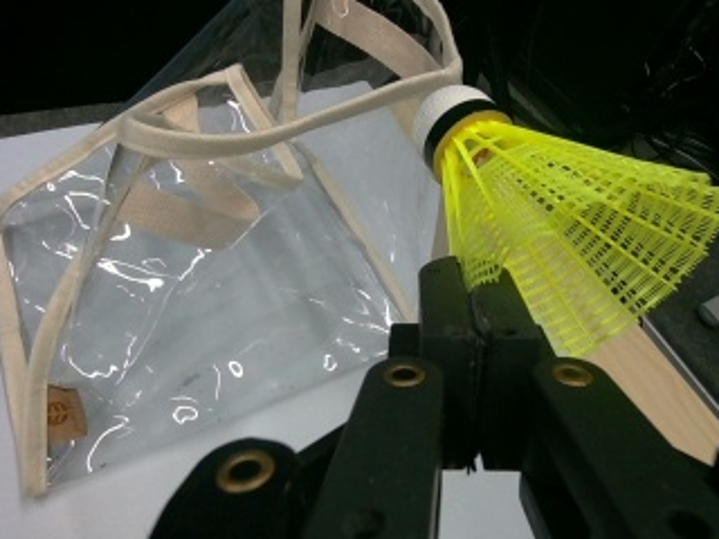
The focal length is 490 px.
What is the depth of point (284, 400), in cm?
31.7
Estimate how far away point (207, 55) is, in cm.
33.0
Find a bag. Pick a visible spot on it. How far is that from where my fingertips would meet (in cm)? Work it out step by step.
Where the fingertips would meet: at (457, 297), depth ≈ 11.2 cm
Bag: at (210, 248), depth ≈ 29.0 cm
Ahead = object depth - fingertip depth = 29.0 - 11.2 = 17.8 cm
Right of the fingertips ≈ -13.3 cm
Down from the fingertips ≈ -1.9 cm
Straight-line distance = √(ahead² + right² + down²) = √(17.8² + (-13.3)² + (-1.9)²) = 22.3 cm
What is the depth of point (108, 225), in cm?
25.3
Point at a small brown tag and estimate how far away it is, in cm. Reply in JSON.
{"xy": [64, 403], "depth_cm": 26.3}
